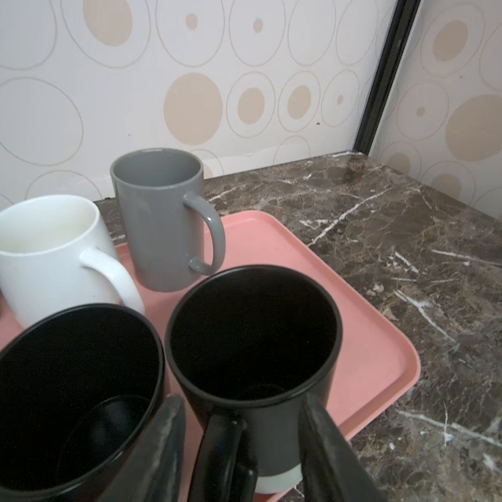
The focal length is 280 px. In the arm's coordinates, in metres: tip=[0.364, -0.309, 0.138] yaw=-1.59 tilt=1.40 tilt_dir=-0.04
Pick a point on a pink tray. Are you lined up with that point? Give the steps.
Pink tray: pixel (377, 365)
Spot straight below the gripper: (235, 437)
Gap right in the picture ≈ 0.131 m
Gap up in the picture ≈ 0.095 m
Picture right, in the arm's axes = (cos(yaw), sin(yaw)) = (cos(-1.59), sin(-1.59)) = (-0.019, -1.000)
Picture up, in the arm's axes = (-sin(yaw), cos(yaw)) = (1.000, -0.019)
Move = gap right * picture right + gap up * picture up = 0.131 * (-0.019, -1.000) + 0.095 * (1.000, -0.019) = (0.093, -0.133) m
Goal = tip + move = (0.364, -0.309) + (0.093, -0.133) = (0.457, -0.442) m
Length of the move = sqrt(0.093^2 + (-0.133)^2) = 0.162 m
Lined up (within 0.02 m)? 0.162 >= 0.02, so no
